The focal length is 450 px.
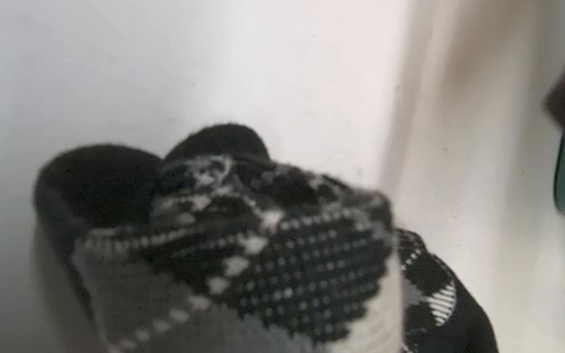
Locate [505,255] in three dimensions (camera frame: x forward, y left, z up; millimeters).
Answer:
(264, -130, -44)

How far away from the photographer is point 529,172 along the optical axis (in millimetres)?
277

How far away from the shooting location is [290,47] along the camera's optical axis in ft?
0.41

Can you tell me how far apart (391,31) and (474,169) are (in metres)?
0.09

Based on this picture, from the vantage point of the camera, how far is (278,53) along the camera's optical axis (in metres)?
0.12

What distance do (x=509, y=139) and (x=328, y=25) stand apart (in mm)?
159

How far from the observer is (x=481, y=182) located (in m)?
0.23

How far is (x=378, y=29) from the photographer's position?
153 mm

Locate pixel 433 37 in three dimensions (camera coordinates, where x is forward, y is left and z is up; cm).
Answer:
(17.9, -5.9, 5.1)

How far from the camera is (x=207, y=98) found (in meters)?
0.11

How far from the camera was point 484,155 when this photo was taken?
0.741ft

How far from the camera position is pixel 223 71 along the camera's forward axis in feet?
0.36

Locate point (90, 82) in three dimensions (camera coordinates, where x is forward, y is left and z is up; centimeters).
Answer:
(8.8, 3.8, 1.8)

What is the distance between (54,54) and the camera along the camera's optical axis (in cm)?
8.3

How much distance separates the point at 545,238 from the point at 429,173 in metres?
0.19

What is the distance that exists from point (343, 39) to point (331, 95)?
0.02 metres
